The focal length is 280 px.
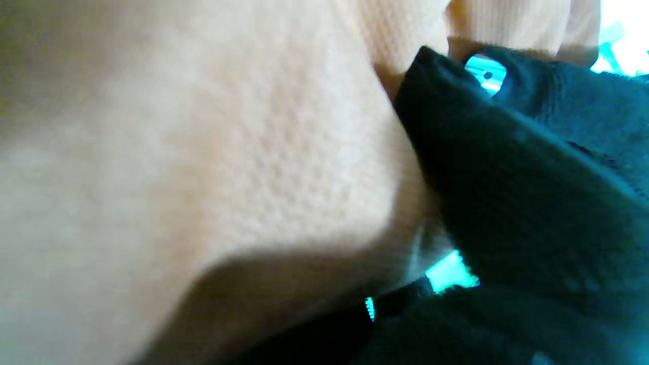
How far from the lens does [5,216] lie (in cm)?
4.5

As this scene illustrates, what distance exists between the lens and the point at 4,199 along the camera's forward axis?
4.4 cm

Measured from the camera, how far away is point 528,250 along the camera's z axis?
57mm
